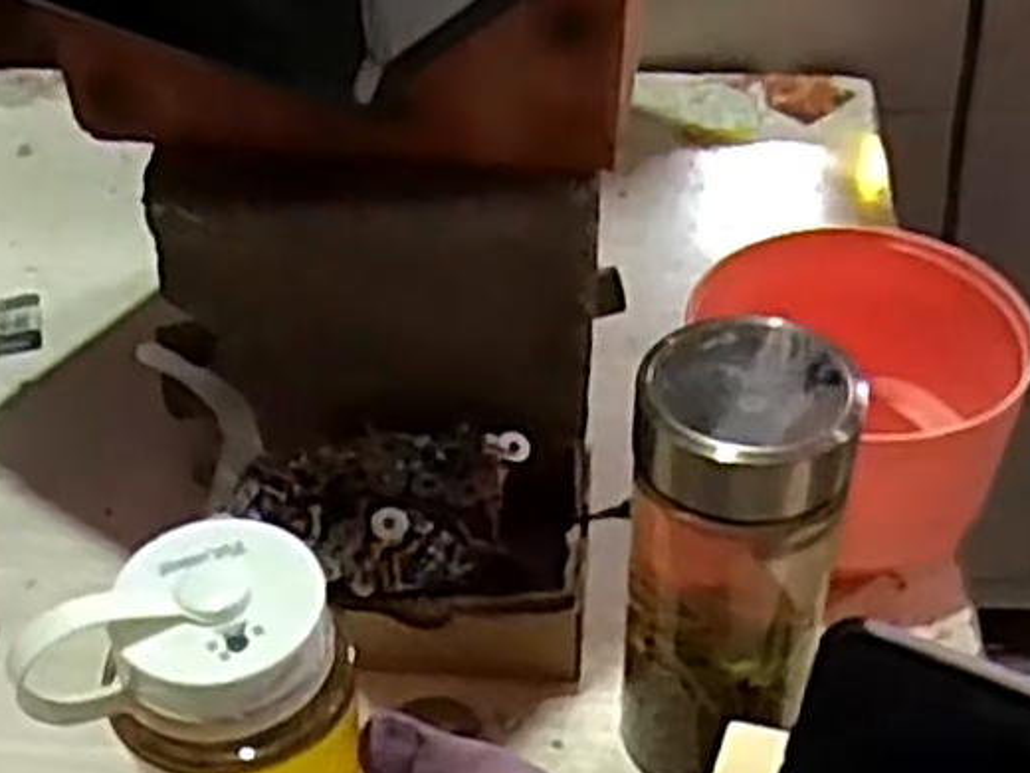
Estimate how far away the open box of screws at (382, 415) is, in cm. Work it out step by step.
Edges: (382, 166), (382, 671)
Actual size ≈ 21.5 cm
Size in pixels = 671 - 166 = 505 px
Focal length ≈ 1360 px
Distance from the camera = focal length · actual size / size in pixels = 1360 · 21.5 / 505 = 57.9 cm
